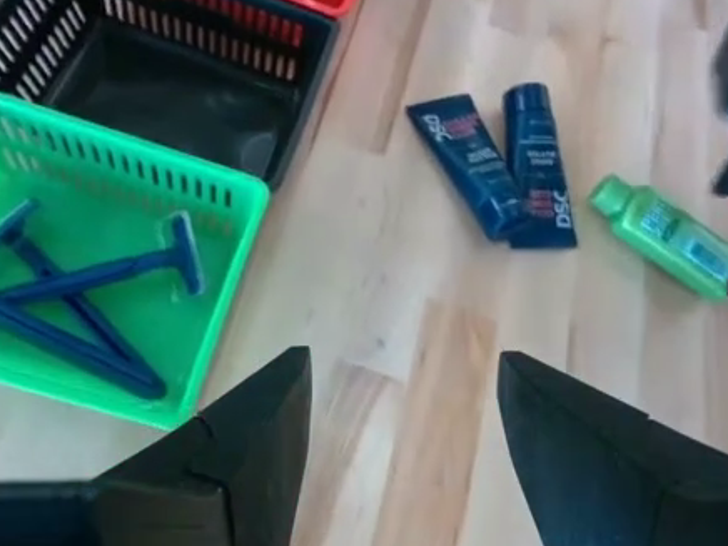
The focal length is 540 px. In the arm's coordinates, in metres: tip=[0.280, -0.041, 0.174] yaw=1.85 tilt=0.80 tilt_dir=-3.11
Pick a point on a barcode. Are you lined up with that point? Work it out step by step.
Barcode: pixel (698, 252)
Spot straight below the gripper: (292, 458)
Offset right in the picture ≈ 0.235 m
Offset up in the picture ≈ 0.121 m
Picture right, in the arm's axes = (cos(yaw), sin(yaw)) = (cos(1.85), sin(1.85)) = (-0.276, 0.961)
Picture up, in the arm's axes = (-sin(yaw), cos(yaw)) = (-0.961, -0.276)
Move = offset right · picture right + offset up · picture up = 0.235 · (-0.276, 0.961) + 0.121 · (-0.961, -0.276) = (-0.181, 0.192) m
Goal = tip + move = (0.280, -0.041) + (-0.181, 0.192) = (0.099, 0.151) m
Length of the move = √((-0.181)² + 0.192²) = 0.264 m
Lined up (within 0.02 m)? 0.264 ≥ 0.02, so no
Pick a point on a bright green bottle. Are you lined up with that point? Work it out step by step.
Bright green bottle: pixel (658, 229)
Spot straight below the gripper: (292, 458)
Offset right in the picture ≈ 0.211 m
Offset up in the picture ≈ 0.134 m
Picture right, in the arm's axes = (cos(yaw), sin(yaw)) = (cos(1.85), sin(1.85)) = (-0.276, 0.961)
Picture up, in the arm's axes = (-sin(yaw), cos(yaw)) = (-0.961, -0.276)
Move = offset right · picture right + offset up · picture up = 0.211 · (-0.276, 0.961) + 0.134 · (-0.961, -0.276) = (-0.187, 0.166) m
Goal = tip + move = (0.280, -0.041) + (-0.187, 0.166) = (0.093, 0.125) m
Length of the move = √((-0.187)² + 0.166²) = 0.250 m
Lined up (within 0.02 m)? 0.250 ≥ 0.02, so no
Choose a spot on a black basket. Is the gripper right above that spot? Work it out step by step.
Black basket: pixel (172, 55)
Spot straight below the gripper: (292, 458)
Offset right in the picture ≈ -0.086 m
Offset up in the picture ≈ 0.225 m
Picture right, in the arm's axes = (cos(yaw), sin(yaw)) = (cos(1.85), sin(1.85)) = (-0.276, 0.961)
Picture up, in the arm's axes = (-sin(yaw), cos(yaw)) = (-0.961, -0.276)
Move = offset right · picture right + offset up · picture up = -0.086 · (-0.276, 0.961) + 0.225 · (-0.961, -0.276) = (-0.192, -0.145) m
Goal = tip + move = (0.280, -0.041) + (-0.192, -0.145) = (0.088, -0.186) m
Length of the move = √((-0.192)² + (-0.145)²) = 0.241 m
Lined up (within 0.02 m)? 0.241 ≥ 0.02, so no
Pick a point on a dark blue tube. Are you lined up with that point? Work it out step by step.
Dark blue tube: pixel (531, 146)
Spot straight below the gripper: (292, 458)
Offset right in the picture ≈ 0.132 m
Offset up in the picture ≈ 0.183 m
Picture right, in the arm's axes = (cos(yaw), sin(yaw)) = (cos(1.85), sin(1.85)) = (-0.276, 0.961)
Picture up, in the arm's axes = (-sin(yaw), cos(yaw)) = (-0.961, -0.276)
Move = offset right · picture right + offset up · picture up = 0.132 · (-0.276, 0.961) + 0.183 · (-0.961, -0.276) = (-0.212, 0.076) m
Goal = tip + move = (0.280, -0.041) + (-0.212, 0.076) = (0.068, 0.035) m
Length of the move = √((-0.212)² + 0.076²) = 0.225 m
Lined up (within 0.02 m)? 0.225 ≥ 0.02, so no
